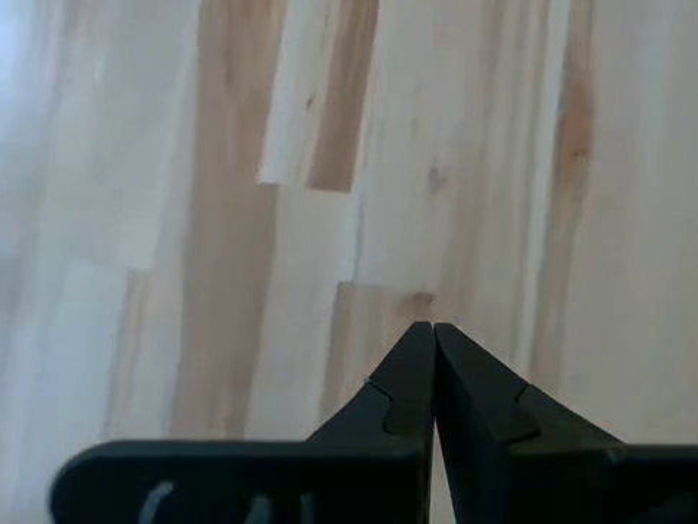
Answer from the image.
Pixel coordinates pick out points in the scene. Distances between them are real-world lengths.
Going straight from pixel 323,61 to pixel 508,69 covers 8.5 centimetres.
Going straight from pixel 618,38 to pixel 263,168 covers 16.9 centimetres.
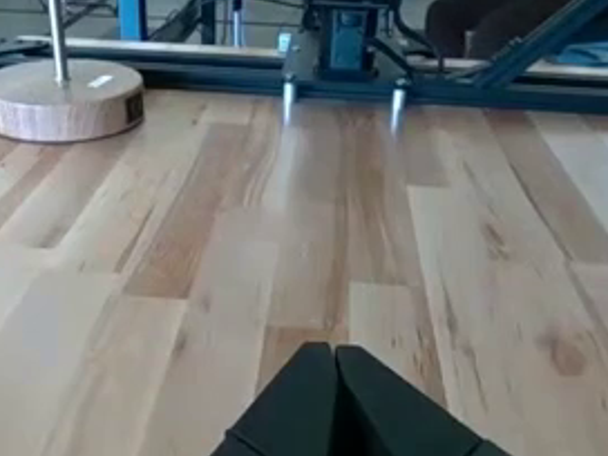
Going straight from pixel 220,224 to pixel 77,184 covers 12.2 centimetres.
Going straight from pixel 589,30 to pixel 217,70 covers 41.6 centimetres.
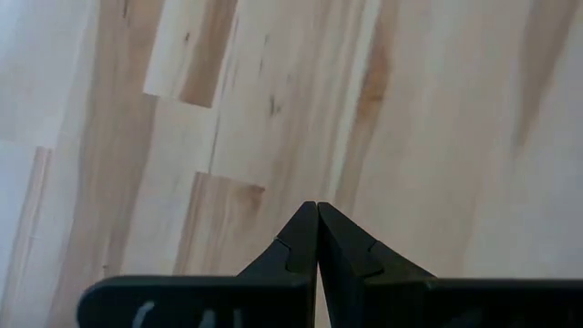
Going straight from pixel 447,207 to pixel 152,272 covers 18.7 centimetres.
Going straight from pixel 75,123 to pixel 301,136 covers 13.9 centimetres.
